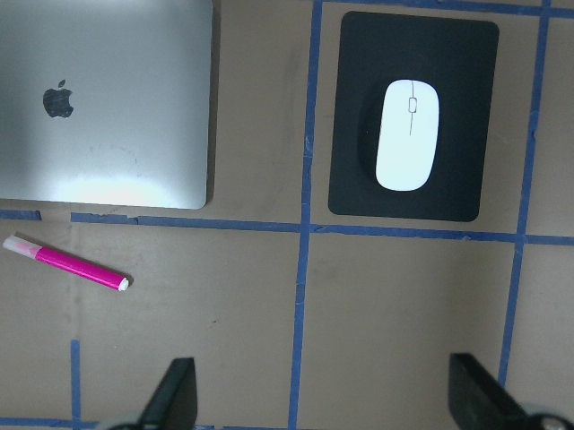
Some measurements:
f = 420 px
Q1. Tell me how much farther the gripper must advance to line up with the mouse @ <409, 116>. Use cm. Use a full sentence.
A1. The remaining forward travel before the fingers are even with the mouse @ <409, 116> is 27.3 centimetres.

Q2. Is the mouse @ <409, 116> on the left or right of the gripper as seen in the photo? Use a full sentence.
A2. The mouse @ <409, 116> is positioned to the gripper's right.

Q3. Tell me whether the mouse @ <409, 116> is above or below the gripper axis in the wrist view, and how far. Use cm. Use a full sentence.
A3. In the end effector frame, the vertical misalignment between the approach axis and the mouse @ <409, 116> is 12.7 centimetres up.

